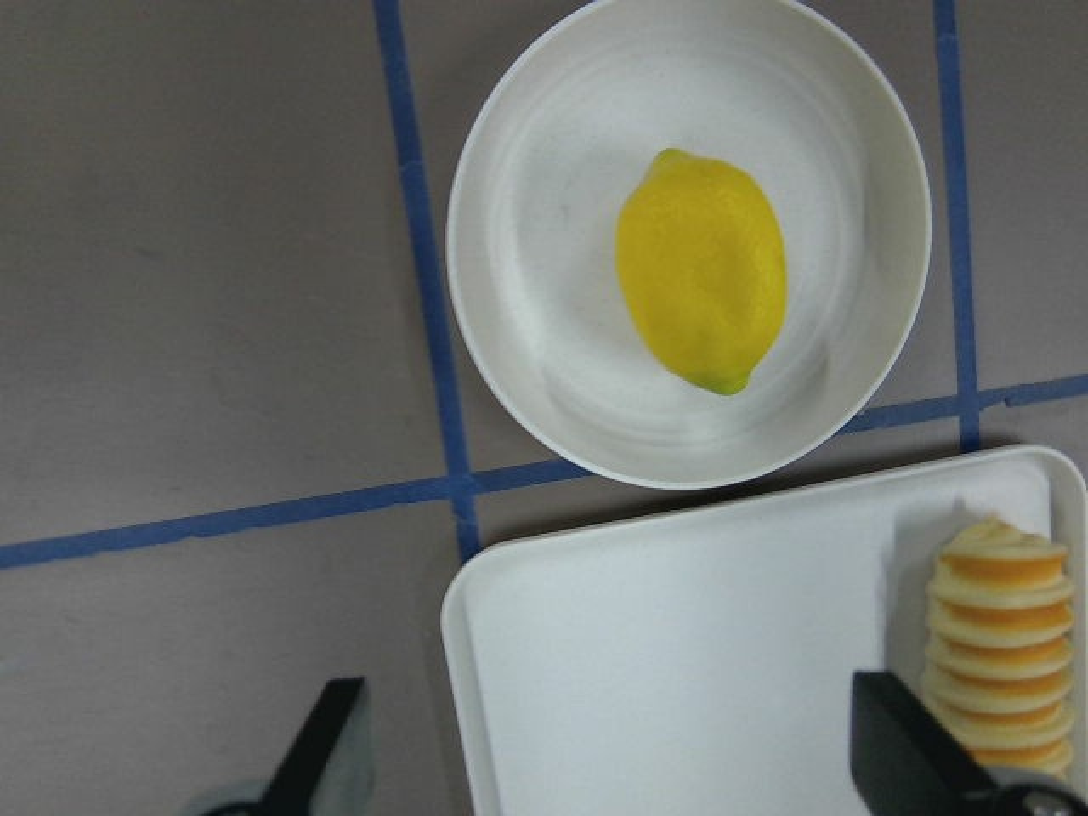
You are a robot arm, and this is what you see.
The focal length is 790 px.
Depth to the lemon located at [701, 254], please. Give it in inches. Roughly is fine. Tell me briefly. 11 in from the camera.
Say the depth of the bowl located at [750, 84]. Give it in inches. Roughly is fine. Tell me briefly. Approximately 13 in.
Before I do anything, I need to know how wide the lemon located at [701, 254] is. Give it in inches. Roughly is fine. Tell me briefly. Approximately 3 in.
